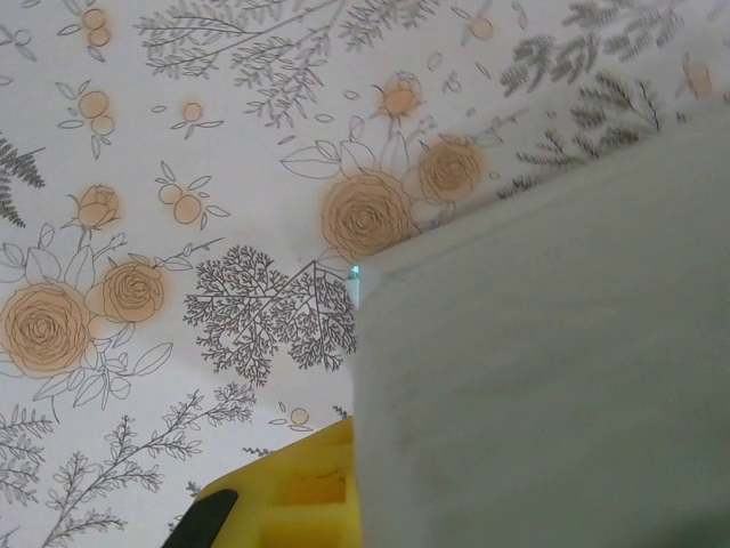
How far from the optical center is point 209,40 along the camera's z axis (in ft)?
0.633

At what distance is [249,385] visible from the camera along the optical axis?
7.60 inches

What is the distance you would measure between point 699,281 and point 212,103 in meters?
0.211

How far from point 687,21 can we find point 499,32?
0.085m

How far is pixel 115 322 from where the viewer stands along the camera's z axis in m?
0.192

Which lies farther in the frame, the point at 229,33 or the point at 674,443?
the point at 229,33

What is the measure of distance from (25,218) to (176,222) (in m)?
0.066

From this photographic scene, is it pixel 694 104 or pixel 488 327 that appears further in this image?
pixel 694 104

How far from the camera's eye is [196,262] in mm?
193

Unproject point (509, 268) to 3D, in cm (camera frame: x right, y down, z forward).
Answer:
(5.6, -0.2, 17.8)

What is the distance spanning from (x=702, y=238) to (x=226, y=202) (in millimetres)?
192

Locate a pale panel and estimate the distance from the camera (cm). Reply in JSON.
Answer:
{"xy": [548, 354], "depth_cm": 17.3}

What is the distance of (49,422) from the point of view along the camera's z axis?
191 millimetres

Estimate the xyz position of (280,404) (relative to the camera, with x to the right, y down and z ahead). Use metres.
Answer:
(-0.039, 0.057, 0.193)

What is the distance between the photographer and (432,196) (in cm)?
19.5

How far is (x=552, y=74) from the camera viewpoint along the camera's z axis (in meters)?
0.196

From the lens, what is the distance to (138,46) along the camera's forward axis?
192 millimetres
